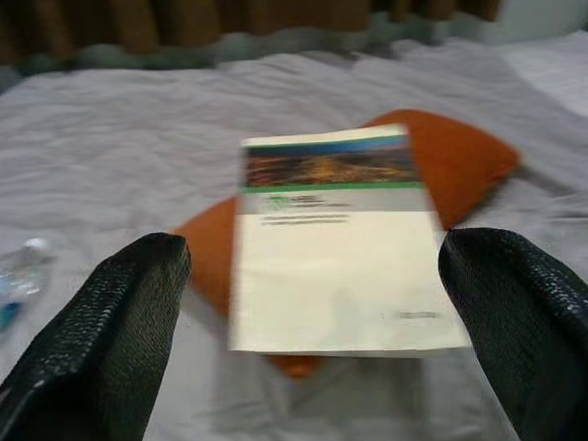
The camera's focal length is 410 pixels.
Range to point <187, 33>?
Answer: 93.7 cm.
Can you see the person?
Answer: No.
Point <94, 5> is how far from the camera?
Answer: 90.9 cm.
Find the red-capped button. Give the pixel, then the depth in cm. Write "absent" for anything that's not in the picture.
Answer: absent
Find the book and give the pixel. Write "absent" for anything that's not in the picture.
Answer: <340, 242>
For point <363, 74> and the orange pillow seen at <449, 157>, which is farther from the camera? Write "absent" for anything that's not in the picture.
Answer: Point <363, 74>.
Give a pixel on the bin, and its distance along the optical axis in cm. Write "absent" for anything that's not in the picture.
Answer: absent
